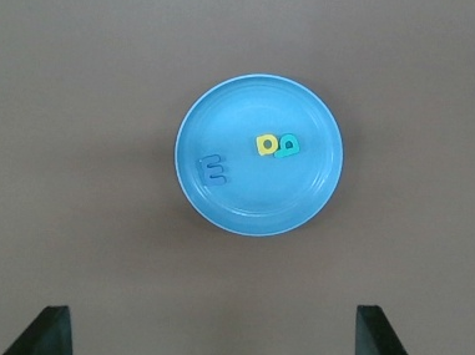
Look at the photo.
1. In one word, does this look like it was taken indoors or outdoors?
Indoors
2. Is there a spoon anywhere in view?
No, there's no spoon.
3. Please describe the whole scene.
A round blue plate sits on a plain grey-brown surface, with three small letter-shaped pieces on it: one blue, one yellow and one green. Two dark gripper fingers show at the bottom edge of the picture.
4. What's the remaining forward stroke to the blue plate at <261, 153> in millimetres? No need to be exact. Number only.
424
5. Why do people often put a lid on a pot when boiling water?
A lid traps heat, so the water boils faster and uses less energy.
